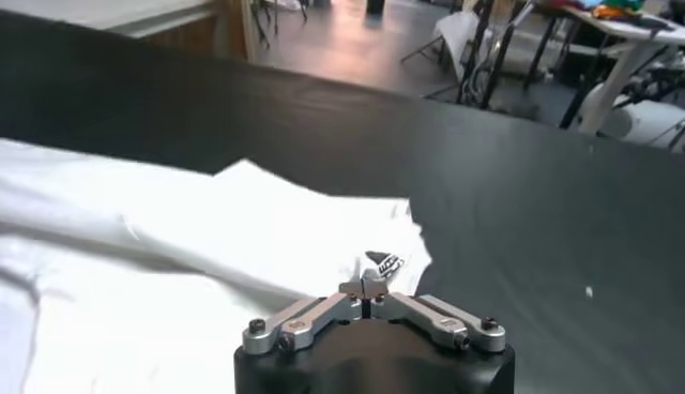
3D dist the spot at column 612, row 267 to the spot at column 497, row 236: 10.0 cm
straight-line distance the spot at column 401, row 18 to the shirt at column 162, row 268: 510.9 cm
